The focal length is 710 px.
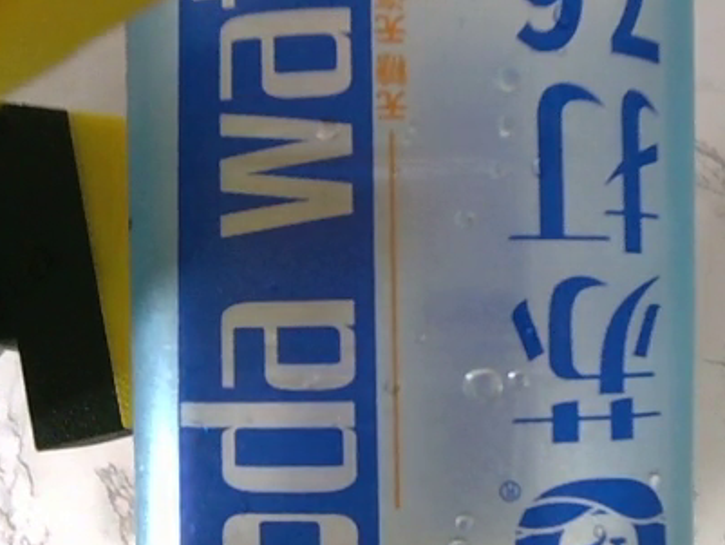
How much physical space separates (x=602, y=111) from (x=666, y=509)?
0.117ft

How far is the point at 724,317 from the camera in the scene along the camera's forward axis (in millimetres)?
349

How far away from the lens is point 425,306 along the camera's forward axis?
6.0 cm

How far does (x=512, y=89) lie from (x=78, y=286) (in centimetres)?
9.7

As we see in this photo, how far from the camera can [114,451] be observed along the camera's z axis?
456 millimetres

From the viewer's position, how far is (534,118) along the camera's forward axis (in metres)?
0.062

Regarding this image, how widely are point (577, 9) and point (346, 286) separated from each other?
1.24 inches

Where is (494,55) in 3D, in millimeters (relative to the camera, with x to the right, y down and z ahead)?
(11, -19, 62)

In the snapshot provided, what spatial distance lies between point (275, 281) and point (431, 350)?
1.4 centimetres

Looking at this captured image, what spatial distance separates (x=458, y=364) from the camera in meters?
0.060

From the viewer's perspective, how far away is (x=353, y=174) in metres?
0.062

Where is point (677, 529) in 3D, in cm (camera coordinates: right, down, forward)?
(2.8, 2.3, 6.0)

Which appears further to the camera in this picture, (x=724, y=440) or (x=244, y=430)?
(x=724, y=440)

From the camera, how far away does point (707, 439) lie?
0.317 meters

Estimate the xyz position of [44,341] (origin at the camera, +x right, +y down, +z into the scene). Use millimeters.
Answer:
(-57, 13, 131)

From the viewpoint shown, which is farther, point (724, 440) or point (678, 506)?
point (724, 440)

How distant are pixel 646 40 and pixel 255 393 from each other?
0.047 metres

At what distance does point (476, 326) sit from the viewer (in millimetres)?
60

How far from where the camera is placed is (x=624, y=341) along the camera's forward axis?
0.199 ft
